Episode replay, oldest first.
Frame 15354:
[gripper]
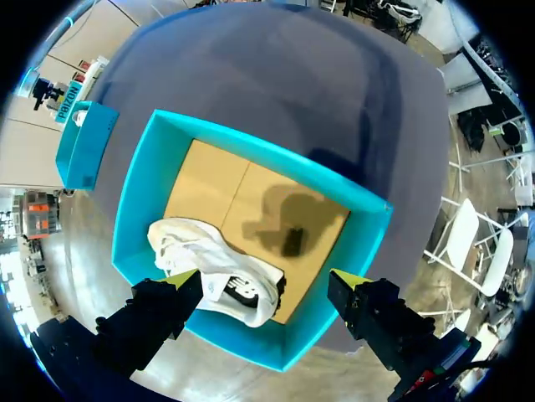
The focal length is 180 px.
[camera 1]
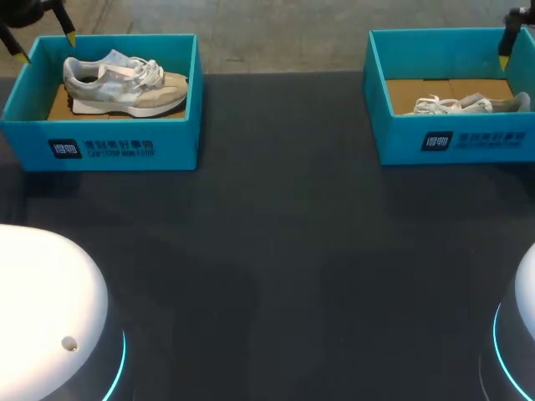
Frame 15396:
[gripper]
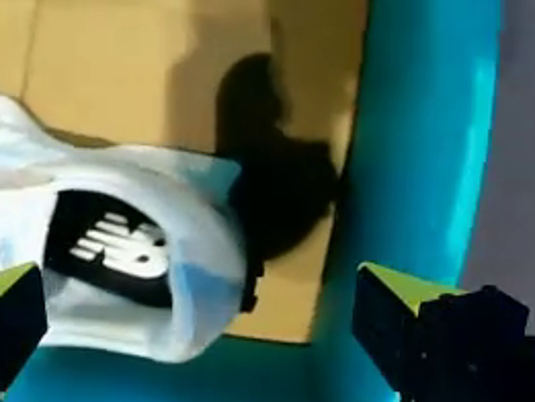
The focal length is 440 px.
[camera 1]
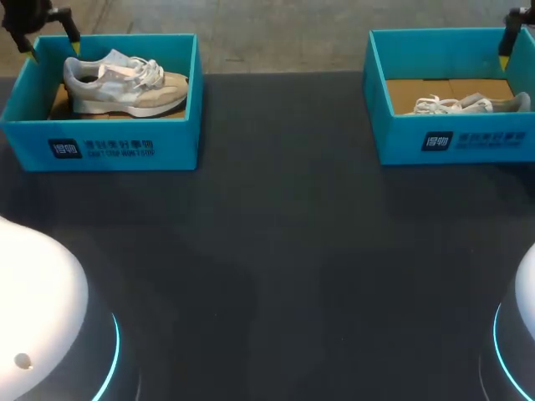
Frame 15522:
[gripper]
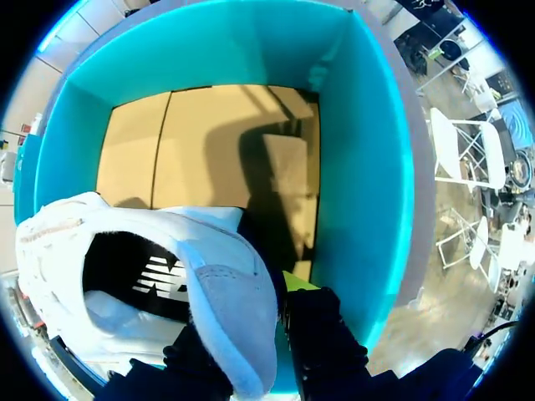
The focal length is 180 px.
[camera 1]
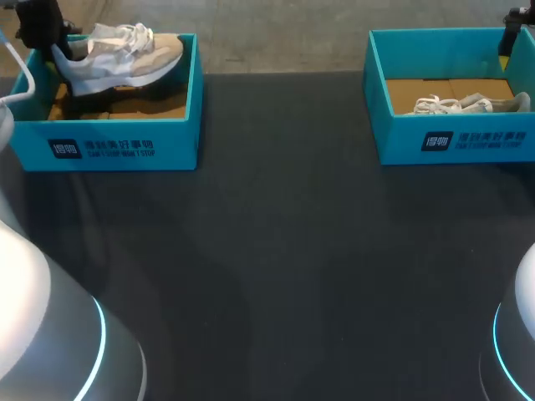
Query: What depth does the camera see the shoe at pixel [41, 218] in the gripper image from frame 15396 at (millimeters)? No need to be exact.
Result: around 165 millimetres
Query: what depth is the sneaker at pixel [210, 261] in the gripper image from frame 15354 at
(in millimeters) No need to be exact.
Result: around 251 millimetres
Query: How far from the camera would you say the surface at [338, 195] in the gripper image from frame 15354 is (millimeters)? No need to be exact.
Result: around 251 millimetres
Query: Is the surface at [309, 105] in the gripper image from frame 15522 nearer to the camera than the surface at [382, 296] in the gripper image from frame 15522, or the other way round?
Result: the surface at [382, 296] in the gripper image from frame 15522
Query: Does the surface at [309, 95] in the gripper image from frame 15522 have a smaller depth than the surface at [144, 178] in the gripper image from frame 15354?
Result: yes
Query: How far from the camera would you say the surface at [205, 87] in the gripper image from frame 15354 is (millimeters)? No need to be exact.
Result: around 352 millimetres
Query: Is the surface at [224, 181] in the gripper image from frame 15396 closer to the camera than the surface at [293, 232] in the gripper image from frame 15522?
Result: no
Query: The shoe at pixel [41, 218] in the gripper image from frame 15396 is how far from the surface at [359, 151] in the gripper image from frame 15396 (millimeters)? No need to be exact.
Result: around 172 millimetres
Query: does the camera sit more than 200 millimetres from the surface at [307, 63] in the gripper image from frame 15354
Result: yes
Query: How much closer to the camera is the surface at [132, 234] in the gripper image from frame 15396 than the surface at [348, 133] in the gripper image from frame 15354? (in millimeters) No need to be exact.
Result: 84 millimetres
